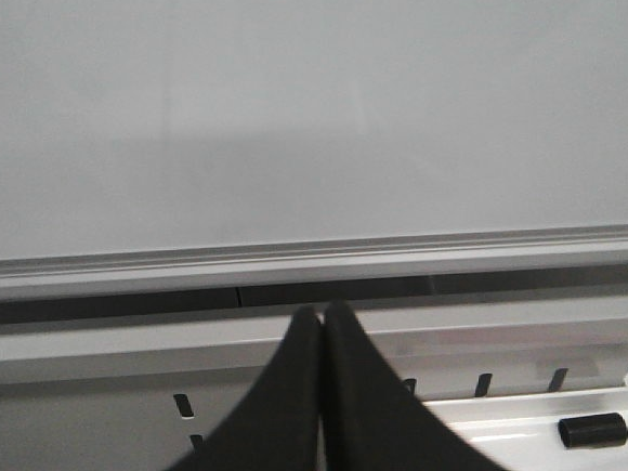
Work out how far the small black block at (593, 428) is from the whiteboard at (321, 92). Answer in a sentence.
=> I'd say 0.216 metres.
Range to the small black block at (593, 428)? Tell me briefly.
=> Estimated at 0.270 metres.
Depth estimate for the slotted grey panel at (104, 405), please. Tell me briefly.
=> Estimated at 0.293 metres.
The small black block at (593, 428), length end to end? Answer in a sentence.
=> I'd say 0.034 metres.
